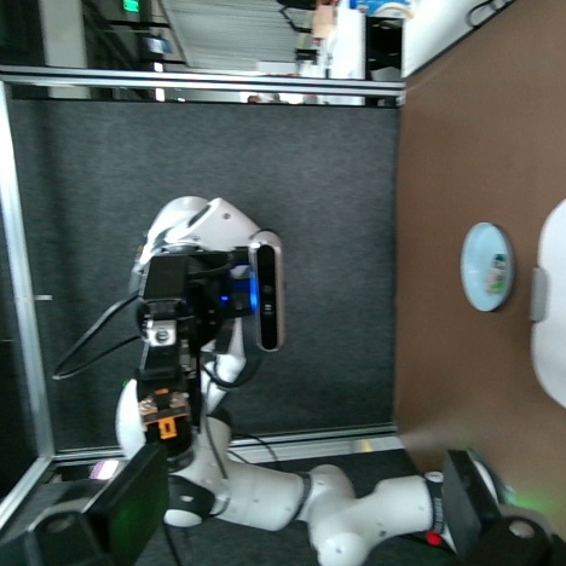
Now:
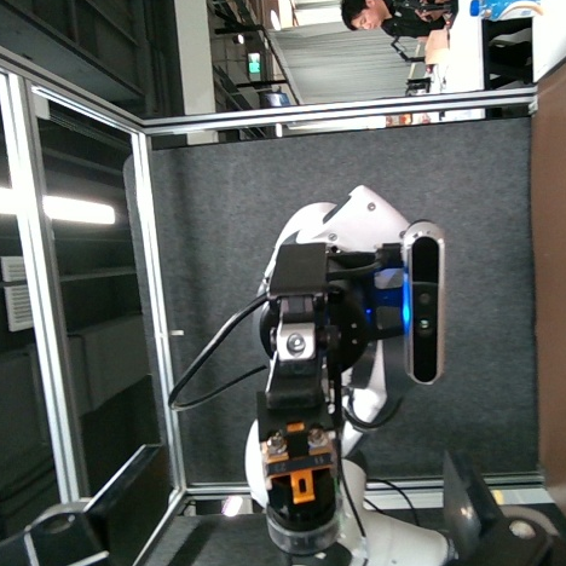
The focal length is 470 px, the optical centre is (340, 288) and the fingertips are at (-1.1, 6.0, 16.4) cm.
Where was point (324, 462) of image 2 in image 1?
[181, 412]
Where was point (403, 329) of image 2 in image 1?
[251, 311]
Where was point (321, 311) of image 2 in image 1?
[180, 310]
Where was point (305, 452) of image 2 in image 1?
[168, 407]
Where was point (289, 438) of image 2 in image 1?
[157, 399]
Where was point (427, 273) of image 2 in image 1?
[266, 273]
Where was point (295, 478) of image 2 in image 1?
[162, 423]
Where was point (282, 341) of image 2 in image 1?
[152, 334]
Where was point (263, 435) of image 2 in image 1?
[139, 397]
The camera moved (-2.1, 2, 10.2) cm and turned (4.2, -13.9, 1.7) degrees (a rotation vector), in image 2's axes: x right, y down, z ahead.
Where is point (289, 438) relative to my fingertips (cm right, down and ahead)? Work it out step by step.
In image 1: (157, 399)
Lens distortion: small
Without the rotation = (157, 399) rotated by (-4.2, 13.9, -1.7) degrees = (281, 432)
Parallax in x = 281 - 289 = -8 px, too small to triangulate
Depth by eye: about 21.5 cm
Right of the camera = (x - centre x) * depth / focal length = (289 - 340) * 21.5 / 470 = -2.3 cm
Down from the camera = (y - centre y) * depth / focal length = (438 - 288) * 21.5 / 470 = 6.9 cm
From the fingertips = (right, down, depth) - fingertips = (-2.3, 6.9, 21.5) - (-1.1, 6.0, 16.4) = (-1.2, 0.9, 5.1) cm
If I closed now, would that point be between the fingertips? no
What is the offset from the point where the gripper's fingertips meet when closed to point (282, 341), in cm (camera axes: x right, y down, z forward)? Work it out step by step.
In image 1: (152, 334)
Lens distortion: too large to triangulate
Depth by eye: about 22.4 cm
Right of the camera = (x - centre x) * depth / focal length = (282 - 340) * 22.4 / 470 = -2.8 cm
Down from the camera = (y - centre y) * depth / focal length = (341 - 288) * 22.4 / 470 = 2.5 cm
From the fingertips = (right, down, depth) - fingertips = (-2.8, 2.5, 22.4) - (-1.1, 6.0, 16.4) = (-1.7, -3.5, 6.0) cm
If I closed now, would that point be between the fingertips? no
